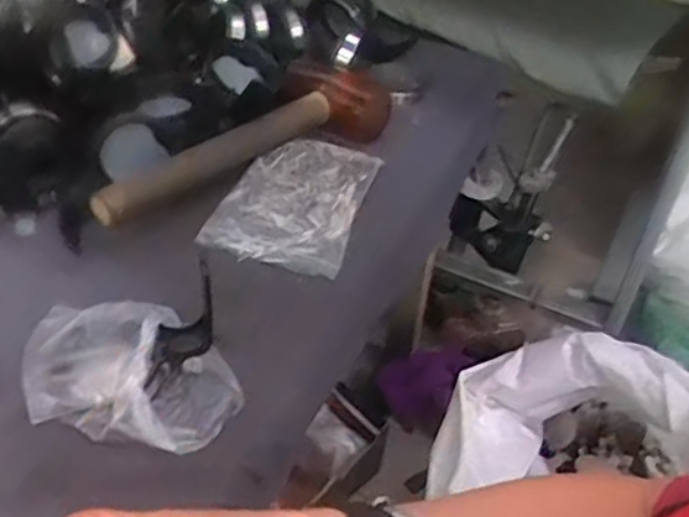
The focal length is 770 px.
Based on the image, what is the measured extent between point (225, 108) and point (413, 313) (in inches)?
18.70

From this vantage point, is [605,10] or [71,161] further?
[605,10]

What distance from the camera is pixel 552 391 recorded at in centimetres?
82.5

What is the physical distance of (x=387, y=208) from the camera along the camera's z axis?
1.101 metres

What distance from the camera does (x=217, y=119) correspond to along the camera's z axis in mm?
661

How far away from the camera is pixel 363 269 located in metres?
1.231

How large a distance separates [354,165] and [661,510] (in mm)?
400

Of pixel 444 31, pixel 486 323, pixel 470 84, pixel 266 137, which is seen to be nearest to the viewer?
pixel 266 137

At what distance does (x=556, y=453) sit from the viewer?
938mm

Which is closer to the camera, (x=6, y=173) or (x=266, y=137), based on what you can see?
(x=6, y=173)

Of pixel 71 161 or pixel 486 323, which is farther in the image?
pixel 486 323

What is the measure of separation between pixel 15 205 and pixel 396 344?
0.633 m

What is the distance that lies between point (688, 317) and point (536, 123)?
0.434 meters

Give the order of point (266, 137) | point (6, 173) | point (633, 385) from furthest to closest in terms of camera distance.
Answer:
point (633, 385), point (266, 137), point (6, 173)

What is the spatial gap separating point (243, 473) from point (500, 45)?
0.572 m

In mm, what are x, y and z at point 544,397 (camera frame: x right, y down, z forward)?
(217, 151, 836)

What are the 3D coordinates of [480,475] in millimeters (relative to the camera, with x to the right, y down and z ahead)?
(141, 225, 798)

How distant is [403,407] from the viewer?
44.13 inches

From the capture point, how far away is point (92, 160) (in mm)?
611

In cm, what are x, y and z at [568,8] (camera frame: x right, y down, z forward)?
(20.5, -23.0, 70.7)

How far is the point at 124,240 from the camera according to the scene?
0.577 metres

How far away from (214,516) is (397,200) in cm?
83.1

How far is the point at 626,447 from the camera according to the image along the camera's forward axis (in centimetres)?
98.1
